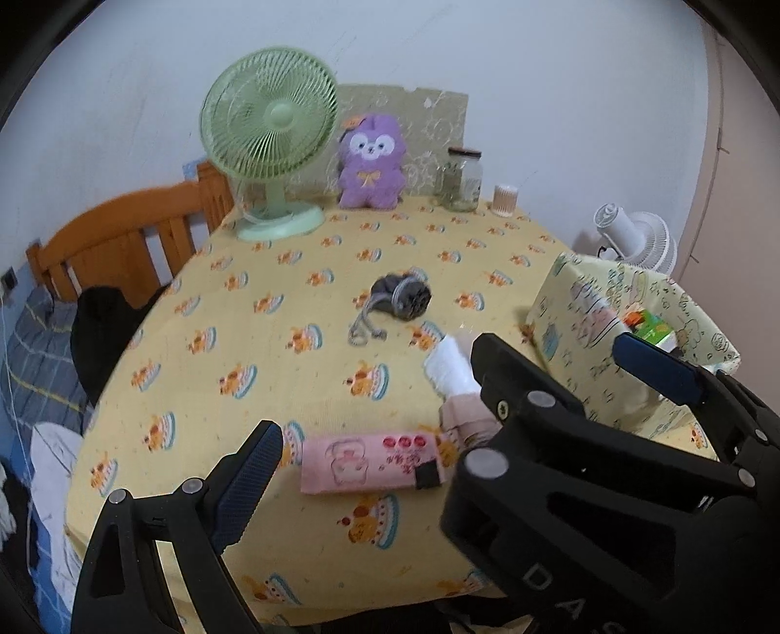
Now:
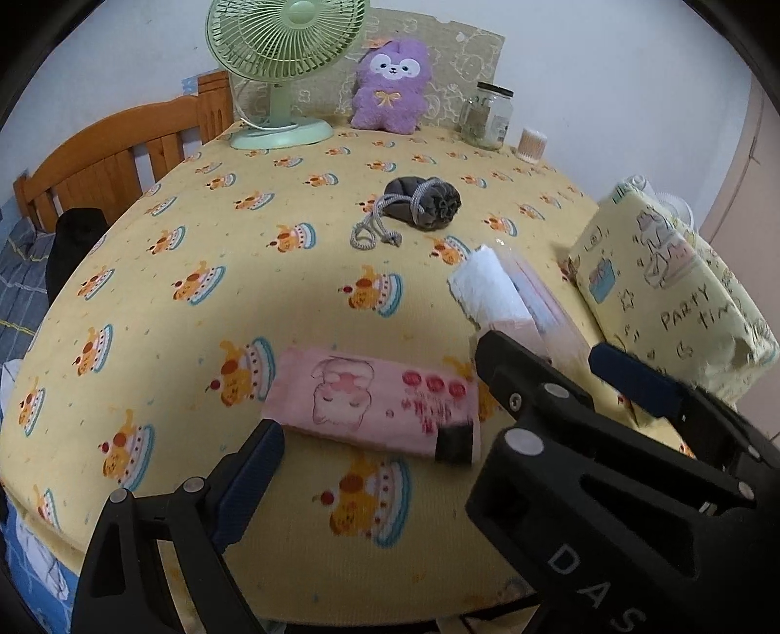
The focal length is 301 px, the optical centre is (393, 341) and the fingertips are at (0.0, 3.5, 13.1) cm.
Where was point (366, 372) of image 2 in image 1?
[360, 446]
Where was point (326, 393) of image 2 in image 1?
[339, 465]
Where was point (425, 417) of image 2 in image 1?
[403, 464]
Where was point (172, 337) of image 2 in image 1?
[227, 423]
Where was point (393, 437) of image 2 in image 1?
[386, 481]
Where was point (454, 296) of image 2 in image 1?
[427, 377]
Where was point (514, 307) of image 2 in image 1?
[468, 384]
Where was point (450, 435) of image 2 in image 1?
[421, 471]
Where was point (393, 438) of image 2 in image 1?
[386, 482]
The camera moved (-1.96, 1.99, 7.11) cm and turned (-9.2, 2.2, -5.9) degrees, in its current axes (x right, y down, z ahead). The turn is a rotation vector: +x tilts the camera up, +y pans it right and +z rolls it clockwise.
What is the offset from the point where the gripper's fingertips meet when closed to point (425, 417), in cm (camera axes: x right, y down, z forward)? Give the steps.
Same point in image 1: (403, 464)
Lens distortion: small
With the camera's turn undone = (403, 464) rotated by (9.2, -2.2, 5.9) degrees = (382, 411)
Disparity in x = 382 - 425 = -43 px
Pixels from centre = 382 - 393 = -11 px
Depth = (focal length * move right - pixels from centre * move ahead) / disparity = (301 * (-1.96) - (-11) * 7.11) / (-43) = (-589.96 - (-78.21)) / (-43) = -511.75 / (-43) = 11.9 cm
Right of the camera = (x - centre x) * depth / focal length = (425 - 393) * 11.9 / 301 = 1.3 cm
Down from the camera = (y - centre y) * depth / focal length = (417 - 341) * 11.9 / 301 = 3.0 cm
From the fingertips = (right, down, depth) - fingertips = (1.3, 3.0, 11.9) - (0.0, 3.5, 13.1) = (1.3, -0.5, -1.2) cm
Between the fingers? yes
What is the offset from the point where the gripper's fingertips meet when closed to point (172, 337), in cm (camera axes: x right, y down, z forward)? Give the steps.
Same point in image 1: (227, 423)
Lens distortion: too large to triangulate
Depth ≈ 13.5 cm
Right of the camera ≈ -12.3 cm
Down from the camera ≈ -0.2 cm
From the fingertips = (right, down, depth) - fingertips = (-12.3, -0.2, 13.5) - (0.0, 3.5, 13.1) = (-12.3, -3.7, 0.4) cm
Between the fingers? no
